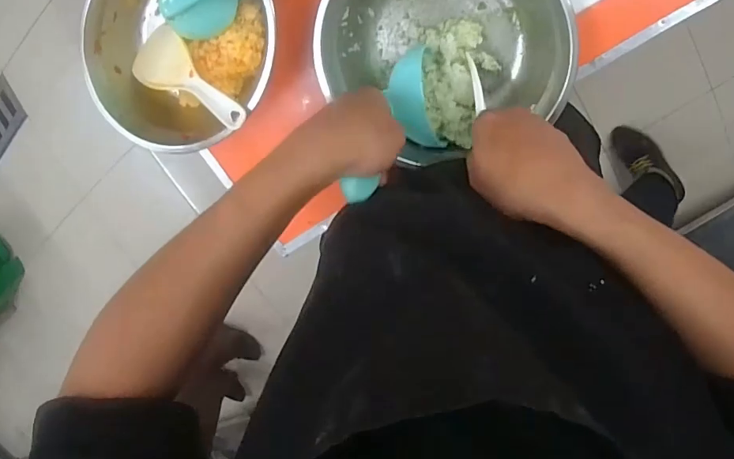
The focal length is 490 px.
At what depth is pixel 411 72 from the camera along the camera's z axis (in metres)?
0.408

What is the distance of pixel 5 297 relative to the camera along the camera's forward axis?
1.830m

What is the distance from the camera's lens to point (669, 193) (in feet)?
3.789

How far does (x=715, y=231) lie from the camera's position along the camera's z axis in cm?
122.3

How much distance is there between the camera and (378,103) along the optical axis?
352 mm

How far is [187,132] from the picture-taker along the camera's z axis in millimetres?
515

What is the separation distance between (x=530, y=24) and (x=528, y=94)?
7.0cm

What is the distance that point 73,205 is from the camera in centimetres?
158.1

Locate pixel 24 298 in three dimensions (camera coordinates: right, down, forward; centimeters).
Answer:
(-162.4, 33.5, 185.9)

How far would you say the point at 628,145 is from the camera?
1187 millimetres

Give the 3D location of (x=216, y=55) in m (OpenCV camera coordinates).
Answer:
(-0.167, -0.188, 0.490)

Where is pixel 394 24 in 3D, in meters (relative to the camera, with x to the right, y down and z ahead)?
(0.027, -0.209, 0.466)

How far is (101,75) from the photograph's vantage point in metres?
0.485
